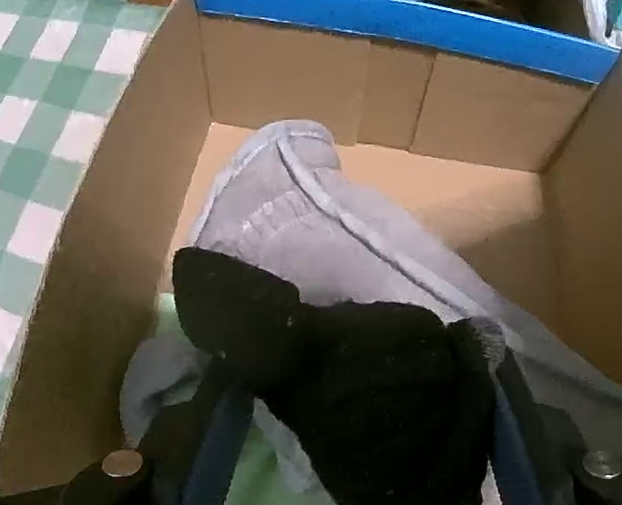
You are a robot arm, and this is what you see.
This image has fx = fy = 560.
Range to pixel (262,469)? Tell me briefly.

The camera is separated from pixel (262,469) by 9.3 inches.

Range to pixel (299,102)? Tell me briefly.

The camera is separated from pixel (299,102) by 12.2 inches.

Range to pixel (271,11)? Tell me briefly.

The camera is separated from pixel (271,11) by 10.1 inches.

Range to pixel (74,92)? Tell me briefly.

The camera is separated from pixel (74,92) by 13.6 inches.

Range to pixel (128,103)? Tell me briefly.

The camera is separated from pixel (128,103) by 8.4 inches.

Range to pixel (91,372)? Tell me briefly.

The camera is separated from pixel (91,372) by 8.2 inches.

